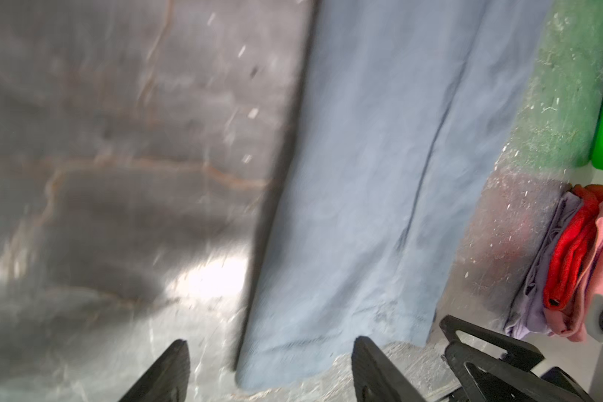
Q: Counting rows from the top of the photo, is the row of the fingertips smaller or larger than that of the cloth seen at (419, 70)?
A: Larger.
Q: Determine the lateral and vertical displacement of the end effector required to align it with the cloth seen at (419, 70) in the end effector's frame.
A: 0.085 m right and 0.092 m up.
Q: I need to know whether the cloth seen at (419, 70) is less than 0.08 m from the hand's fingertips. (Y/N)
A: N.
